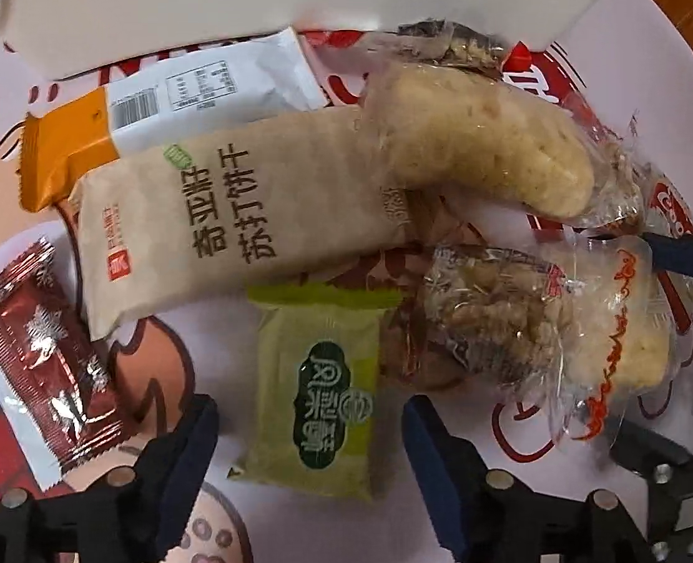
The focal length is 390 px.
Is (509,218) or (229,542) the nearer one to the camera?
(229,542)

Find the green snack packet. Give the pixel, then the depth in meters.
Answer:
(318, 392), 0.109 meters

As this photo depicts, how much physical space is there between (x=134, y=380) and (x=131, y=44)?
0.149 meters

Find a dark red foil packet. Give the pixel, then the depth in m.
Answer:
(49, 358), 0.097 m

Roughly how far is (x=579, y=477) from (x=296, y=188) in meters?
0.171

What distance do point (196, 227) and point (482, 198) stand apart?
114 millimetres

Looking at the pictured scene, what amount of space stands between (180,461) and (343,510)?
6.6 centimetres

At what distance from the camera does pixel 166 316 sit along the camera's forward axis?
4.79 inches

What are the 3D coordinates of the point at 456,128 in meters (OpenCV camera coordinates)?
(0.037, -0.050, 0.116)

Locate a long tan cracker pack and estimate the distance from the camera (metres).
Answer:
(233, 215), 0.120 metres

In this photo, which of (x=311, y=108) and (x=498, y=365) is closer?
(x=498, y=365)

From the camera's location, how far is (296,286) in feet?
0.394

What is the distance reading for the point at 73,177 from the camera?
116mm

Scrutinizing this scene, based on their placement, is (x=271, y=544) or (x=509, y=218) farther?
(x=509, y=218)

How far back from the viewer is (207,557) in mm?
104

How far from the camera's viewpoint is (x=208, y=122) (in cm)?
12.5

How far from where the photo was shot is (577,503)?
0.220 feet

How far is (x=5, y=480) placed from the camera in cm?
9.3

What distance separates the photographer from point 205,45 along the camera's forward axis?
0.151 metres

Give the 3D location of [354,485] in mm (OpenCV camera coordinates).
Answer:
(4, 62, 105)

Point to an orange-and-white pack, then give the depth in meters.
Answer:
[158, 115], 0.119 meters
